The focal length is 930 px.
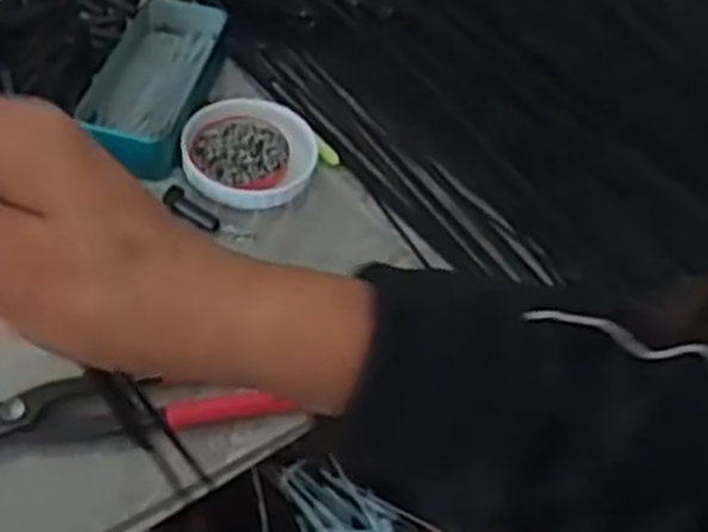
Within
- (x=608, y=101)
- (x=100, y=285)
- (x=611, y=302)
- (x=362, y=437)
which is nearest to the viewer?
(x=100, y=285)

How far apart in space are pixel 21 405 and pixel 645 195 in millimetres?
391

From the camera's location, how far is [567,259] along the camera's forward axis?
0.595m

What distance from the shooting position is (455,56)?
0.657 metres

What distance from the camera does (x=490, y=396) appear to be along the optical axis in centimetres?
28.7

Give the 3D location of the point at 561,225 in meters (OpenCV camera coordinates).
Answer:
(0.128, -0.028, 0.602)

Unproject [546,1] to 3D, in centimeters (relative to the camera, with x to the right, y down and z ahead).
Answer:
(14.5, -20.1, 70.9)

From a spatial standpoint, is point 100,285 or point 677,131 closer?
point 100,285

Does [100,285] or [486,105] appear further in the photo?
[486,105]

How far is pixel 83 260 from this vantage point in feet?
0.814

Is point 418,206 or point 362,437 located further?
point 418,206

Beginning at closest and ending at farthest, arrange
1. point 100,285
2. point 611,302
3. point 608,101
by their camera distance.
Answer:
point 100,285
point 611,302
point 608,101

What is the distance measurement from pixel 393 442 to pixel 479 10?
47.9cm

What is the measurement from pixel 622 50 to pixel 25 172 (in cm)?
52.9

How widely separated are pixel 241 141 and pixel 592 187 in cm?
22.8

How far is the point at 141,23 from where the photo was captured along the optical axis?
68.7 centimetres

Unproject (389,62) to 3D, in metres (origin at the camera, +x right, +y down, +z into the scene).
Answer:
(0.025, -0.148, 0.671)

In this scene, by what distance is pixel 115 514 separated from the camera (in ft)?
1.514

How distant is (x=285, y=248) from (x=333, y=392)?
314 mm

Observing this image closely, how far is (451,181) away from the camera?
2.084 ft

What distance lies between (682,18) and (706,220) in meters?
0.180

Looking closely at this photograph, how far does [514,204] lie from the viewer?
0.617 meters

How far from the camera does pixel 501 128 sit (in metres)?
0.629
